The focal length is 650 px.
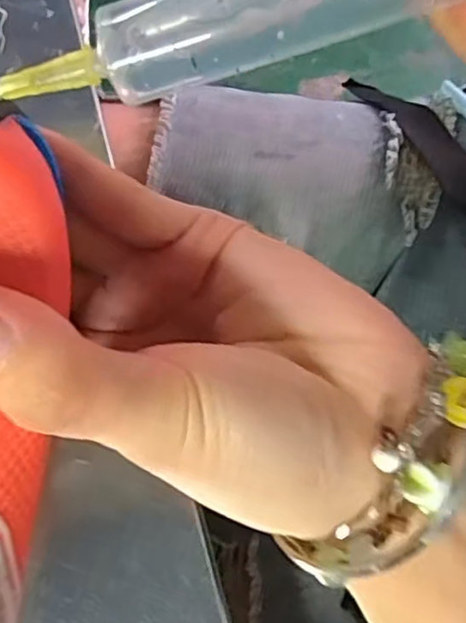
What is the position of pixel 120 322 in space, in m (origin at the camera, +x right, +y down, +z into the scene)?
(-0.032, 0.003, 0.180)

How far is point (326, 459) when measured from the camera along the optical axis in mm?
153

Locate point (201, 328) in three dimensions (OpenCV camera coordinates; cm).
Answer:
(-0.9, 0.4, 18.0)

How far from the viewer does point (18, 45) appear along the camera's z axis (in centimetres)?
25.7

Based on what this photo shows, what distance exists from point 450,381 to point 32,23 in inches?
8.53

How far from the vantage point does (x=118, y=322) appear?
180 mm

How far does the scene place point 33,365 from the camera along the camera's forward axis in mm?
110

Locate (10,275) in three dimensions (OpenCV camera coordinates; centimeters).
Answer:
(-4.0, -0.7, 11.4)

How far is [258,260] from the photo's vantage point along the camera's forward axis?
0.17m

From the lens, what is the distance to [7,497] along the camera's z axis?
12.8cm

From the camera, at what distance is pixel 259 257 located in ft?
0.56

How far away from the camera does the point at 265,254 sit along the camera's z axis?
6.71 inches

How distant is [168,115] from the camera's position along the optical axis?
346 mm
